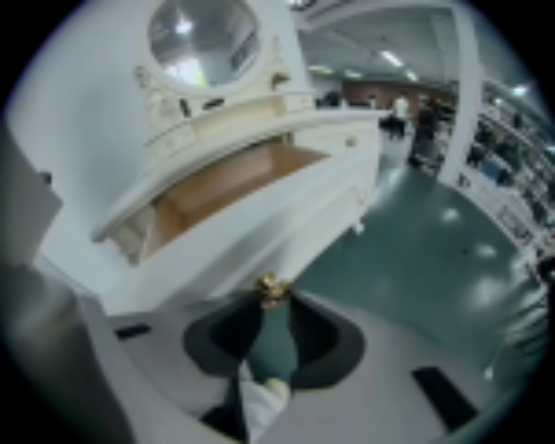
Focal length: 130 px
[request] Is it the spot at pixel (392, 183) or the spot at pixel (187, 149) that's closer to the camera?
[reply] The spot at pixel (187, 149)
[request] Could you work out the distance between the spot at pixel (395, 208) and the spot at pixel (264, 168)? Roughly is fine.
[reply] 122 cm
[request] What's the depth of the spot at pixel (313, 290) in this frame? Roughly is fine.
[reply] 69 cm
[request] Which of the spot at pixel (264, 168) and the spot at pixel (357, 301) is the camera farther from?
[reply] The spot at pixel (357, 301)
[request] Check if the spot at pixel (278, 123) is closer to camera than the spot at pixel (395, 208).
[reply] Yes
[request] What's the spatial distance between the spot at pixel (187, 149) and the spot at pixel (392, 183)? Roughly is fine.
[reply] 177 cm
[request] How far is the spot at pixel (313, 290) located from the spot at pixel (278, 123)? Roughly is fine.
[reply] 77 cm
